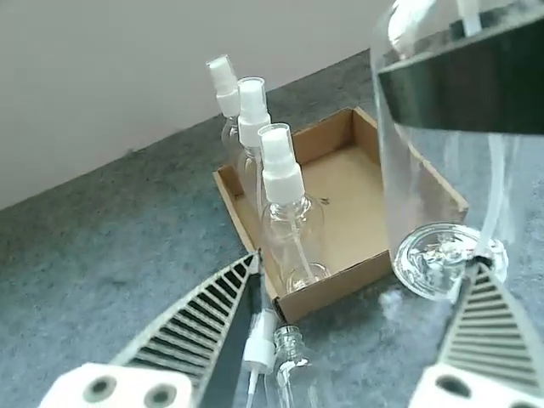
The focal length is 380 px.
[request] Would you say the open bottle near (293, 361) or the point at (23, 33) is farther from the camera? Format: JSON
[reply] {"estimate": "point at (23, 33)"}
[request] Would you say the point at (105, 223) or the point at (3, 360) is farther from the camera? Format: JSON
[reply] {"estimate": "point at (105, 223)"}
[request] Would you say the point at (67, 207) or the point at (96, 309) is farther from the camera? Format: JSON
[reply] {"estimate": "point at (67, 207)"}
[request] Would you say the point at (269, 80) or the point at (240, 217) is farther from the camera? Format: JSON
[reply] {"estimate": "point at (269, 80)"}
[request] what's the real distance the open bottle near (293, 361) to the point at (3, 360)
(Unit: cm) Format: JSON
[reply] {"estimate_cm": 24.7}
